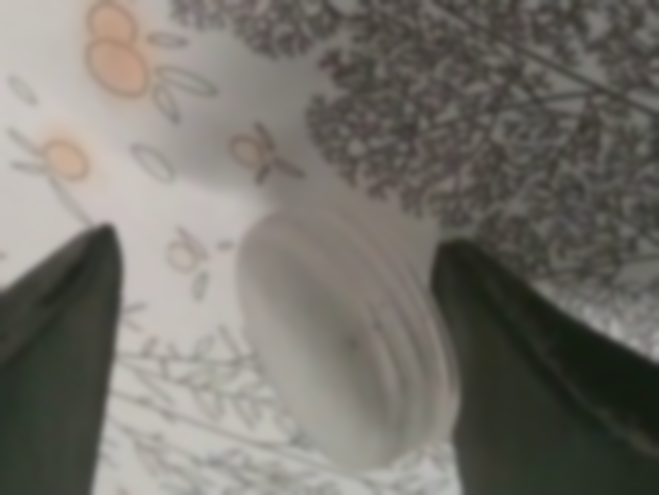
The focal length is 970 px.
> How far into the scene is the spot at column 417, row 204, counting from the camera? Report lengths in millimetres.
148 millimetres.
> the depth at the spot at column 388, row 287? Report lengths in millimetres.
152 millimetres.
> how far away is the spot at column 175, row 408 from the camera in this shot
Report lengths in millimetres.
198 millimetres.
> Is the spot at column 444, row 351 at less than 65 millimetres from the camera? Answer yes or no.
No.
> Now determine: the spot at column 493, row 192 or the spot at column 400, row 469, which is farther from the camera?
The spot at column 400, row 469.
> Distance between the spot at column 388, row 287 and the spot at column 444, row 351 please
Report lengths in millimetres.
14 millimetres.
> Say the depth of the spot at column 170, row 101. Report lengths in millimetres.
151 millimetres.
